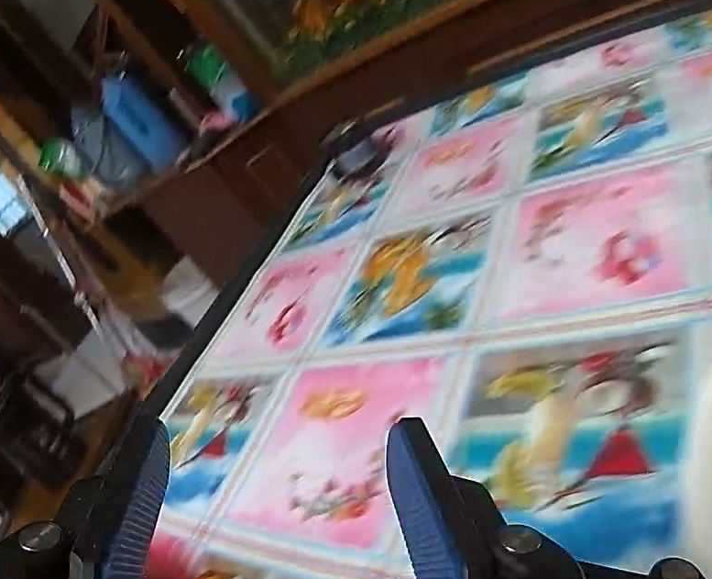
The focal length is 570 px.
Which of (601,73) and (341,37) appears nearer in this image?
(601,73)

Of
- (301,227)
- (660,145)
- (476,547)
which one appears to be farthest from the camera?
(301,227)

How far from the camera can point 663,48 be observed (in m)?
0.451

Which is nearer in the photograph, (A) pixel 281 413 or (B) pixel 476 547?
(B) pixel 476 547

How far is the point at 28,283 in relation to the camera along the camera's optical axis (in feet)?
11.296

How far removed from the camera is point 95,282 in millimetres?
2230

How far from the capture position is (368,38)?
1331mm

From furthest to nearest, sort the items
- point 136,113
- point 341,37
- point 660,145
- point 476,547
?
point 136,113 → point 341,37 → point 660,145 → point 476,547

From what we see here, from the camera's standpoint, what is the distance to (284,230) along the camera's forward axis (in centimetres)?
66.0

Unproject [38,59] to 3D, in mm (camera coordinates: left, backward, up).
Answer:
(1293, -1940, 979)

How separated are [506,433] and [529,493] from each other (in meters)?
0.040

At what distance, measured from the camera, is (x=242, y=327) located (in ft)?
1.736

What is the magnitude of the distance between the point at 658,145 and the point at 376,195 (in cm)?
29.7

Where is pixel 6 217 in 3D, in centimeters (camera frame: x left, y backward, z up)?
(287.7, -401.9, 62.2)

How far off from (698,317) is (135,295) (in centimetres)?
236.6

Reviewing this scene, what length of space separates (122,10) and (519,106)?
1409 millimetres

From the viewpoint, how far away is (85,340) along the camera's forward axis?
337.5 centimetres

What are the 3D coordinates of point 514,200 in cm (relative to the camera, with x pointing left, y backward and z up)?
(-12.3, -42.1, 6.8)

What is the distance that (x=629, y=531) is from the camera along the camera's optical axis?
0.193 metres

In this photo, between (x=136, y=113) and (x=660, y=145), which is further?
(x=136, y=113)

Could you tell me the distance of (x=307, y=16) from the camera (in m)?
1.380

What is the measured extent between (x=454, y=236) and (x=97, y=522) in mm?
383

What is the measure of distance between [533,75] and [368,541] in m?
0.506
